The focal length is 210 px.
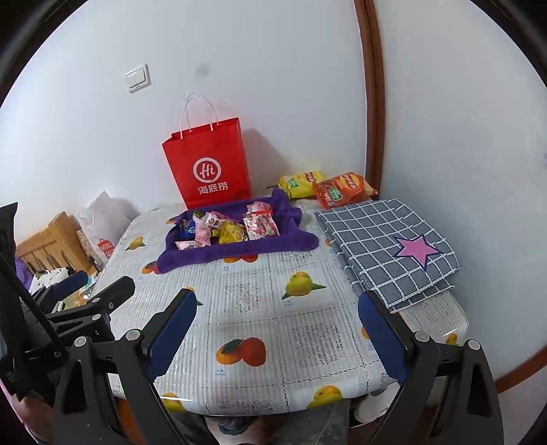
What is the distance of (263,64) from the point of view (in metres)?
0.507

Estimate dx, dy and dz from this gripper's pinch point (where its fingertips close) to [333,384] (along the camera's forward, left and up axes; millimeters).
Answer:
(112, -80, -183)

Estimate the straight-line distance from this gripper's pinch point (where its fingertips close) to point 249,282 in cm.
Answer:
30.8

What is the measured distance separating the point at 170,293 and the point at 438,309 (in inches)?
22.13

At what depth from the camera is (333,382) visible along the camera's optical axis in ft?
0.800

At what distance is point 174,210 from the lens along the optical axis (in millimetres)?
729

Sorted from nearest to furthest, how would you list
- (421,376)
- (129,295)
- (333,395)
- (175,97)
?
(421,376)
(129,295)
(333,395)
(175,97)

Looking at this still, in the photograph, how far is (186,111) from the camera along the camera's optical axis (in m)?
0.566

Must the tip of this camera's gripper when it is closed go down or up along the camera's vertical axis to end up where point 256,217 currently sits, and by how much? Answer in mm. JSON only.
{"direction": "up", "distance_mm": 77}

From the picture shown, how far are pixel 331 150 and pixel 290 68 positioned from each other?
339 millimetres

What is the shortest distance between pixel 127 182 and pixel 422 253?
1000mm

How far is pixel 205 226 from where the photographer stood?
19.25 inches

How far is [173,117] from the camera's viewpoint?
0.570 m

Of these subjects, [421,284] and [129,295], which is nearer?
[129,295]

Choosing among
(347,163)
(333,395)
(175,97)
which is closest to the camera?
(333,395)

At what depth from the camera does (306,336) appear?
0.314 meters

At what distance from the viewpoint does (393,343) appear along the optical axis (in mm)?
70

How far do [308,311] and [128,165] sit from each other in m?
0.800

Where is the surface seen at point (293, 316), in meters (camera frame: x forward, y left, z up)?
(0.348, -0.027, -0.145)

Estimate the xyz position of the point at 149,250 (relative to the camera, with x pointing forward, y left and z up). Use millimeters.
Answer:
(549, 388, -51)

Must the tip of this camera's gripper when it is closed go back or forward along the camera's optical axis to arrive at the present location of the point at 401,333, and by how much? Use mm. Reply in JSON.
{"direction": "back", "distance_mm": 59}

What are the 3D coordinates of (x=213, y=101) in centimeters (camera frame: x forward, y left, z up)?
(56.4, 21.0, 43.0)

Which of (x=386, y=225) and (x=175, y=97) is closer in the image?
(x=386, y=225)

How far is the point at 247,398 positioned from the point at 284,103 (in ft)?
2.528

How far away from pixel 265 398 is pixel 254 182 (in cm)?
68.8

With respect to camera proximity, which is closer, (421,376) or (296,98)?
(421,376)

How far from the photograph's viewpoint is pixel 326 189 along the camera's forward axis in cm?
61.0
